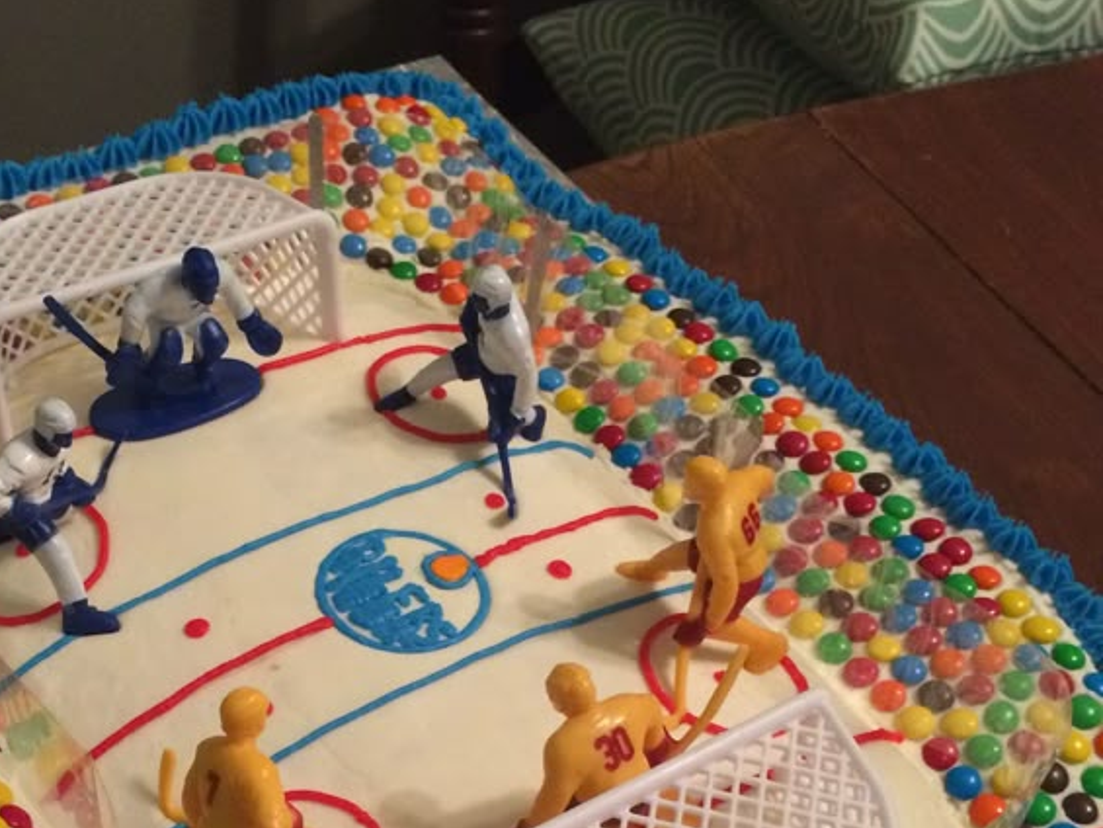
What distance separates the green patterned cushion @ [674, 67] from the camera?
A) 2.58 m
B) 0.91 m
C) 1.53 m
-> C) 1.53 m
